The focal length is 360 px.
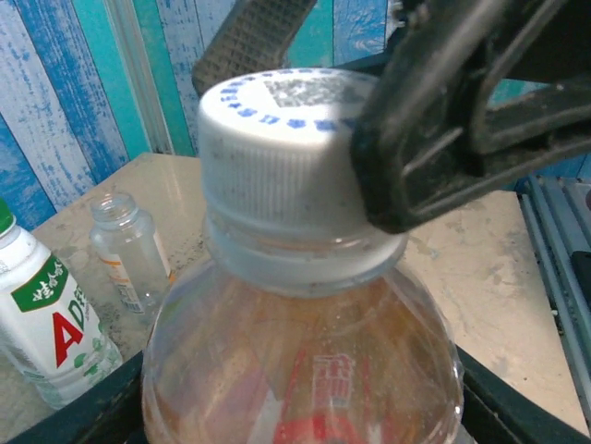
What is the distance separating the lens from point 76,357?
287mm

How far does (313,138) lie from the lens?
0.140 ft

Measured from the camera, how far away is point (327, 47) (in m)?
0.586

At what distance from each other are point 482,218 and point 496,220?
18 millimetres

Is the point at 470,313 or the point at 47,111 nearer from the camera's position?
the point at 470,313

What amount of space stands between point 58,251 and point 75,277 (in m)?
0.076

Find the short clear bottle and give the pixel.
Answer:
(129,250)

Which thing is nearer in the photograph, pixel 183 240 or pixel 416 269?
pixel 416 269

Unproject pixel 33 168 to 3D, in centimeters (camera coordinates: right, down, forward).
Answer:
(-41.3, -8.4, 55.8)

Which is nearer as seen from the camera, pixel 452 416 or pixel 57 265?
pixel 452 416

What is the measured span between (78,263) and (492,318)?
51.3 cm

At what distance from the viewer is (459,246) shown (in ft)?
1.541

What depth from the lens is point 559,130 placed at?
61 millimetres

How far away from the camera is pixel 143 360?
70 millimetres

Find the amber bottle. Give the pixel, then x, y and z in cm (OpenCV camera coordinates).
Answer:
[305,370], at (0.1, 2.4, 5.9)

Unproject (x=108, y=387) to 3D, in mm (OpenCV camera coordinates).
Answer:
(-33, 29, 63)

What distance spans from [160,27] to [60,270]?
0.563 meters

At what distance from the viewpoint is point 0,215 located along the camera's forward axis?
0.749 ft

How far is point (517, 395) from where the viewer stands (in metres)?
0.060
